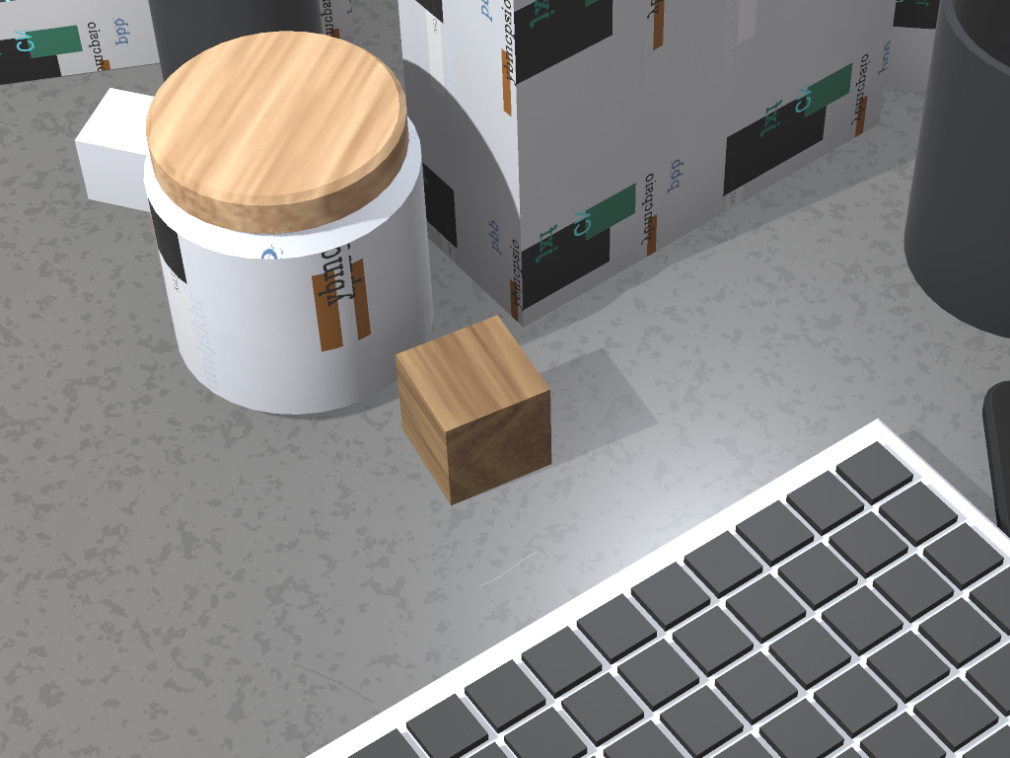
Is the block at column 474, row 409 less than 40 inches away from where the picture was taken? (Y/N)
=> Y
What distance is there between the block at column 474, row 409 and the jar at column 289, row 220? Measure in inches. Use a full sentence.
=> The distance from the block at column 474, row 409 to the jar at column 289, row 220 is 3.1 inches.
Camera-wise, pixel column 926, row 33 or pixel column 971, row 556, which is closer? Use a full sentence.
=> From the camera's viewpoint, the closer of pixel column 926, row 33 and pixel column 971, row 556 is pixel column 971, row 556.
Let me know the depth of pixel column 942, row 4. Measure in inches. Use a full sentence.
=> The distance between the camera and pixel column 942, row 4 comes out to 25.3 inches.
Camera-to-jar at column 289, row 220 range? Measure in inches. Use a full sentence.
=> The jar at column 289, row 220 appears at a camera distance of 24.2 inches.
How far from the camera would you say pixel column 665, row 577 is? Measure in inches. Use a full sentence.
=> Pixel column 665, row 577 is at a depth of 24.1 inches.
